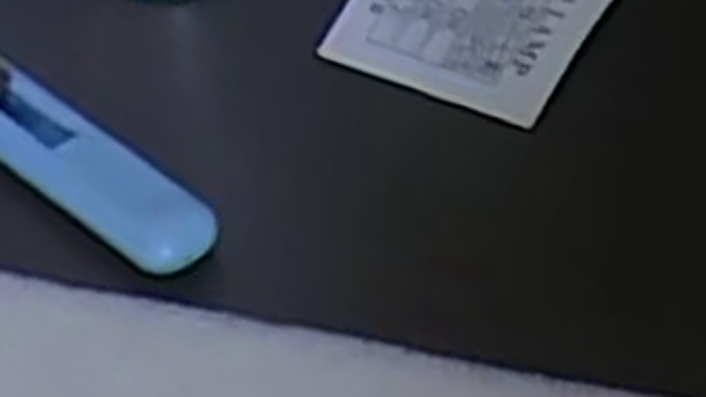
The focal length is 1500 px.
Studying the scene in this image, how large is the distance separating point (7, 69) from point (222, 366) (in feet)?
0.253

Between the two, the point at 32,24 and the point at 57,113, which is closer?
the point at 57,113

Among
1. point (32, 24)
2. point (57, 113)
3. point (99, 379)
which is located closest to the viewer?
point (99, 379)

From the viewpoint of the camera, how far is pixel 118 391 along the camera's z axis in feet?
0.690

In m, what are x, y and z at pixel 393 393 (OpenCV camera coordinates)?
(0.006, 0.027, 0.211)

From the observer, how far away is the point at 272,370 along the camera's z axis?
0.700 feet

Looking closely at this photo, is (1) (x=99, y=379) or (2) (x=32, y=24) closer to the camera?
(1) (x=99, y=379)

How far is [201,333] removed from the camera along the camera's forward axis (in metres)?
0.219

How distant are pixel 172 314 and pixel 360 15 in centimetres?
8.1

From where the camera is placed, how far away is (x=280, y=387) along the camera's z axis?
0.211 meters

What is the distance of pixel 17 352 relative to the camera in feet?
0.712

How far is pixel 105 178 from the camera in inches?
9.55

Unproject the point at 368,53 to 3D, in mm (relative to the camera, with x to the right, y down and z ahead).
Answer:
(3, -26, 274)

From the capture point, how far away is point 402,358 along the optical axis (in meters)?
0.214

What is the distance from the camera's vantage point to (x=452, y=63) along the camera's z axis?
0.271 metres

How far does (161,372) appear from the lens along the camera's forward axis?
214 millimetres

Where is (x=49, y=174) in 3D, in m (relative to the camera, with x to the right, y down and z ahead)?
(-0.048, -0.004, 0.247)

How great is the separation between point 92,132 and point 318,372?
64 mm

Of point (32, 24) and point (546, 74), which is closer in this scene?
point (546, 74)

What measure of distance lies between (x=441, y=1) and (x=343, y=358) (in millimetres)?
88

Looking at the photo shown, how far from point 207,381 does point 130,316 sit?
0.057 ft

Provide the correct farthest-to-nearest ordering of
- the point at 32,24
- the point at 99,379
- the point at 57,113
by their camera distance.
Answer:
1. the point at 32,24
2. the point at 57,113
3. the point at 99,379

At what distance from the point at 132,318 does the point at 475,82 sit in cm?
8.1
